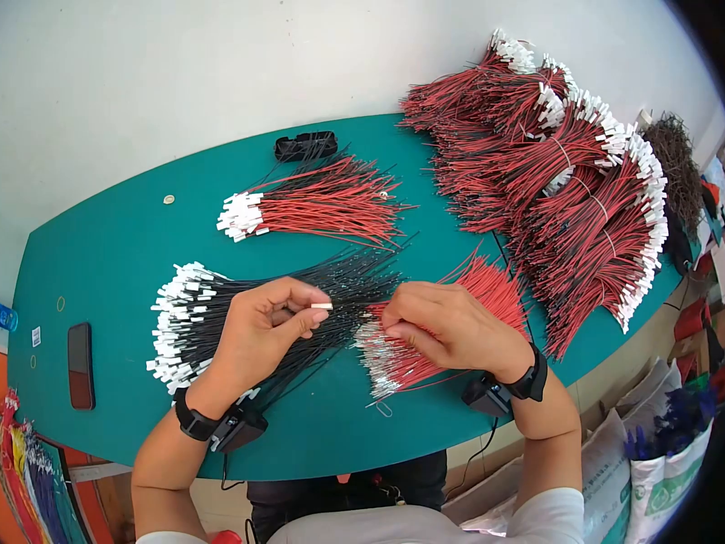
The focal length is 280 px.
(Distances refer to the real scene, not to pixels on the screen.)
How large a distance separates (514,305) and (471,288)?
73 millimetres

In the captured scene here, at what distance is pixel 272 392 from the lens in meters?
0.31

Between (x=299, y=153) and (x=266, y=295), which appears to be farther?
(x=299, y=153)

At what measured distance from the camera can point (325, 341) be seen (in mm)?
331

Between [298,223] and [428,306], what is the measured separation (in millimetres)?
243

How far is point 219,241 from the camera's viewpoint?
0.39 meters

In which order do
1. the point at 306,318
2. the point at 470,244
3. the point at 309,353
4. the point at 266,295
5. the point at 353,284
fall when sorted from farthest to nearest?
1. the point at 470,244
2. the point at 353,284
3. the point at 309,353
4. the point at 306,318
5. the point at 266,295

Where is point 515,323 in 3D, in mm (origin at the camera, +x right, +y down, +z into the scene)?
(218, 72, 346)

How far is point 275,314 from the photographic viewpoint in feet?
0.87

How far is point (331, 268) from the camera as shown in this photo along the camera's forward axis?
375 millimetres

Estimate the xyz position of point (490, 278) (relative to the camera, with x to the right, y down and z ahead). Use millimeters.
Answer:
(189, 10, 379)

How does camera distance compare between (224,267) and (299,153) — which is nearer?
(224,267)

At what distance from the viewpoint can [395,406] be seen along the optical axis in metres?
0.32

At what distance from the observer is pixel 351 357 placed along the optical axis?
1.085 ft

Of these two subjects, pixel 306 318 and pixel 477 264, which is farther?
pixel 477 264

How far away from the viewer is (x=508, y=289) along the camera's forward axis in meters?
0.37

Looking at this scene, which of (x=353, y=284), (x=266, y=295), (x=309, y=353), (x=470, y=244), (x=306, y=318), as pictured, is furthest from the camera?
(x=470, y=244)

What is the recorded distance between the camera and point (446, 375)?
32.5 cm

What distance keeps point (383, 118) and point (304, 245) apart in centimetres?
32.3

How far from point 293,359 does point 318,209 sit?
8.19 inches

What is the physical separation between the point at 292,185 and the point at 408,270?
0.21m

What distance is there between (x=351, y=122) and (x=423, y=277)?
33.9cm

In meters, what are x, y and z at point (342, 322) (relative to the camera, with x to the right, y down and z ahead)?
(-0.023, 0.062, 0.339)
